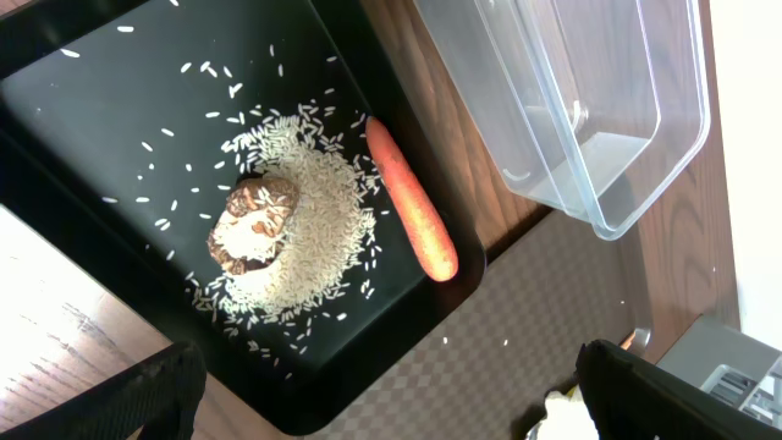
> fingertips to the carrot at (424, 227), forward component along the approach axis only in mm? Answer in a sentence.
The gripper's remaining advance to be level with the carrot at (424, 227) is 186mm.
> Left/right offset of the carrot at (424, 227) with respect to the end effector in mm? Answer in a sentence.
The side-to-side move that centers the gripper on the carrot at (424, 227) is 22mm right.
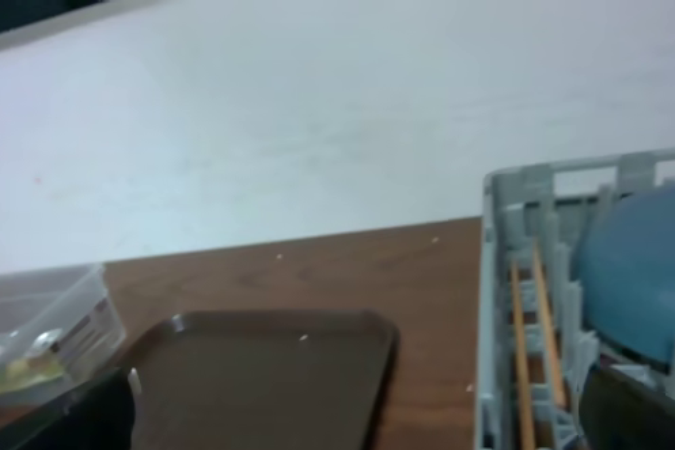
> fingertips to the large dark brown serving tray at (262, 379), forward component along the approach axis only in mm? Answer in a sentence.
The gripper's remaining advance to be level with the large dark brown serving tray at (262, 379) is 252mm.
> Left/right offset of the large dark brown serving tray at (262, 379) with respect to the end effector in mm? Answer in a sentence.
The side-to-side move that centers the gripper on the large dark brown serving tray at (262, 379) is 91mm left.
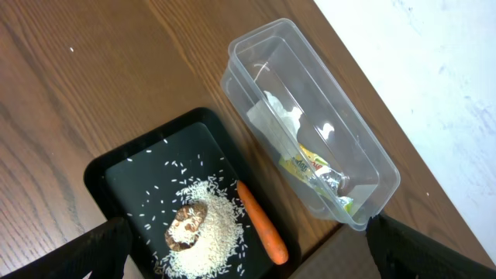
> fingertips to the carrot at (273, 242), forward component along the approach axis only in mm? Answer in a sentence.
The gripper's remaining advance to be level with the carrot at (273, 242) is 193mm.
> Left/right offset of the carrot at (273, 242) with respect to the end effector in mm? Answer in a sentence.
The side-to-side move that centers the gripper on the carrot at (273, 242) is 34mm right.
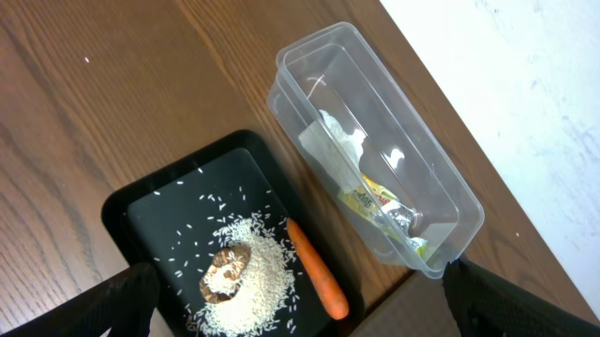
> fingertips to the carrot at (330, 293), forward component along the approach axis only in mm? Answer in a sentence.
The gripper's remaining advance to be level with the carrot at (330, 293) is 193mm.
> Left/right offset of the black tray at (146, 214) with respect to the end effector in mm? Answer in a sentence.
The side-to-side move that centers the gripper on the black tray at (146, 214) is 175mm left.
